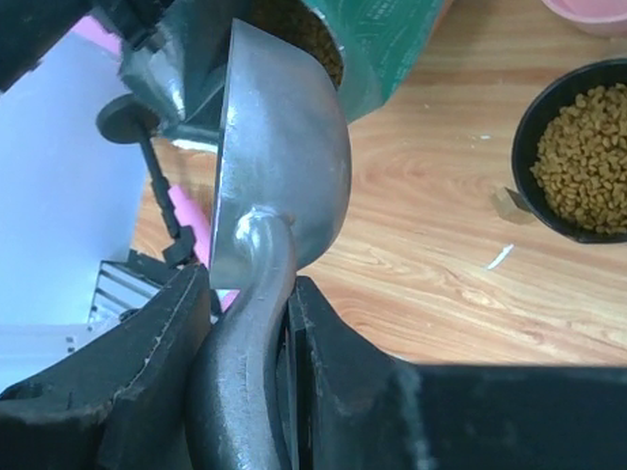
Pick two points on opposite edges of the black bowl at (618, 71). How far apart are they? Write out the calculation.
True span: about 12.6 cm
Edge pixels: (616, 59), (616, 242)
Span in the image = 242 - 59 = 183 px
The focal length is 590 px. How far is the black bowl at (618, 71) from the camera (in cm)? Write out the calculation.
Depth = focal length * true span / span in the image = 590 * 12.6 / 183 = 40.6 cm
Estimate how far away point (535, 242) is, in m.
0.467
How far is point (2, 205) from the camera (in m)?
0.804
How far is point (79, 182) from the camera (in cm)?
87.8
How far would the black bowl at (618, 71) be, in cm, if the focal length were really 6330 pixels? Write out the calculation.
Depth = focal length * true span / span in the image = 6330 * 12.6 / 183 = 435.8 cm
